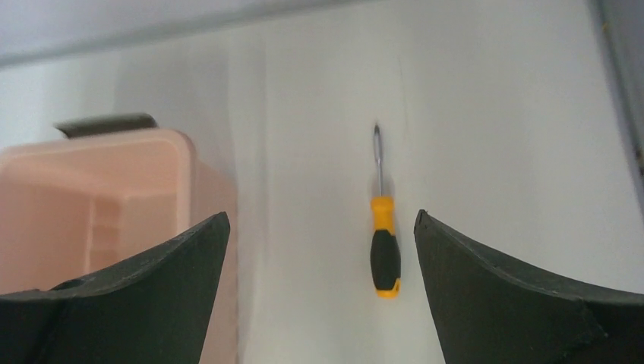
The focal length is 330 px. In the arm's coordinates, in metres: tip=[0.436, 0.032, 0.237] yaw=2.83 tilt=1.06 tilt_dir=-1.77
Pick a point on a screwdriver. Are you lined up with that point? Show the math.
Screwdriver: at (383, 243)
Going straight down, the gripper lands at: (360, 227)
Error right in the image ~ 0.025 m
Error up in the image ~ -0.017 m
Image right, in the arm's axes = (cos(yaw), sin(yaw)) = (cos(2.83), sin(2.83)) = (-0.952, 0.307)
Image up, in the arm's axes = (-sin(yaw), cos(yaw)) = (-0.307, -0.952)
Move = error right * image right + error up * image up = 0.025 * (-0.952, 0.307) + (-0.017) * (-0.307, -0.952) = (-0.019, 0.024) m
Target = tip + move = (0.436, 0.032) + (-0.019, 0.024) = (0.417, 0.056) m
Length of the move = sqrt((-0.019)**2 + 0.024**2) = 0.031 m
Lined up (within 0.02 m)? 0.031 >= 0.02, so no
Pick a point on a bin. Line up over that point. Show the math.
Bin: at (115, 205)
Going straight down, the gripper lands at: (360, 227)
Error right in the image ~ -0.315 m
Error up in the image ~ 0.029 m
Image right, in the arm's axes = (cos(yaw), sin(yaw)) = (cos(2.83), sin(2.83)) = (-0.952, 0.307)
Image up, in the arm's axes = (-sin(yaw), cos(yaw)) = (-0.307, -0.952)
Move = error right * image right + error up * image up = -0.315 * (-0.952, 0.307) + 0.029 * (-0.307, -0.952) = (0.291, -0.124) m
Target = tip + move = (0.436, 0.032) + (0.291, -0.124) = (0.727, -0.092) m
Length of the move = sqrt(0.291**2 + (-0.124)**2) = 0.316 m
Lined up before moving (within 0.02 m)? 0.316 >= 0.02, so no
